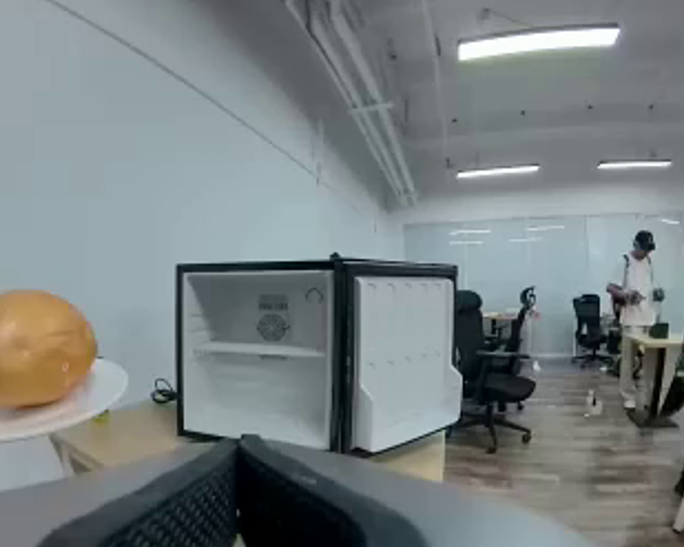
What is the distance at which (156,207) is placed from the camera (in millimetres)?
1058

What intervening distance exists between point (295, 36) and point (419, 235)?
3346 millimetres

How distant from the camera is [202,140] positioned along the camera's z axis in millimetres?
1314

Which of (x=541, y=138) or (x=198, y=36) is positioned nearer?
(x=198, y=36)

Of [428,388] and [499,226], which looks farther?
[499,226]

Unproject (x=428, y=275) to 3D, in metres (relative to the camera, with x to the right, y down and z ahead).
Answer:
(0.211, 0.006, 0.838)

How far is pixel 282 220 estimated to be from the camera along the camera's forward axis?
2.026 metres

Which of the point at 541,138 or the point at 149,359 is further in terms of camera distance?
the point at 541,138

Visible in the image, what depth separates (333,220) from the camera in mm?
2950

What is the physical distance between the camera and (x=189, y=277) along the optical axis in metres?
0.739

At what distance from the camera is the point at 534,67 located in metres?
3.213

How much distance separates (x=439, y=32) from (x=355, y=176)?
1.664 meters

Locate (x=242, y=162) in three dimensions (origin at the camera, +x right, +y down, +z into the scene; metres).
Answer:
(-0.493, -0.577, 1.613)

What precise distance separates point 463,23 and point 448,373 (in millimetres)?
3014

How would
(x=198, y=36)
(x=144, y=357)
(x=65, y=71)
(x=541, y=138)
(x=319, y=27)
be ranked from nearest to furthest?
1. (x=65, y=71)
2. (x=144, y=357)
3. (x=198, y=36)
4. (x=319, y=27)
5. (x=541, y=138)

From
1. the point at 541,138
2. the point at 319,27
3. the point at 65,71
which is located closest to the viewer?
the point at 65,71

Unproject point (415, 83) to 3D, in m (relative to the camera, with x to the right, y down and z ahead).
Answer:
(0.912, -2.129, 3.598)

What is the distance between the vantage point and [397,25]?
2699mm

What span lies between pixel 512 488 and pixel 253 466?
2.308 m

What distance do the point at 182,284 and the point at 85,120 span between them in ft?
2.088

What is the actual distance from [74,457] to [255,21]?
2.409 metres

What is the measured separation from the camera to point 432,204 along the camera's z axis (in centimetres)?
505.9

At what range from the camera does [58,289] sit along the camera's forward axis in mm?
691
